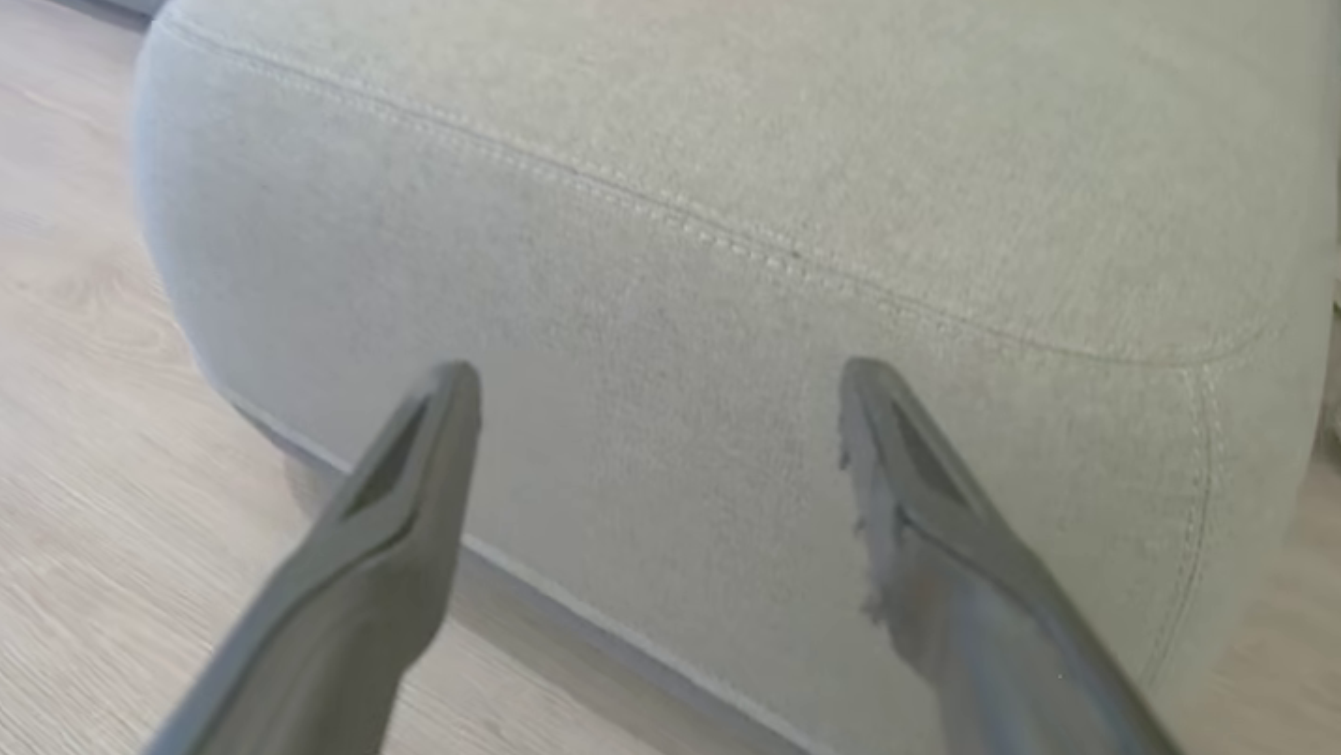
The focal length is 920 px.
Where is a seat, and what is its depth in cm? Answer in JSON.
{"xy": [804, 192], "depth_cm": 32.0}
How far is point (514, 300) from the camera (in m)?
0.361
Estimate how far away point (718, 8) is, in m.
0.398
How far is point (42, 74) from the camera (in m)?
1.114
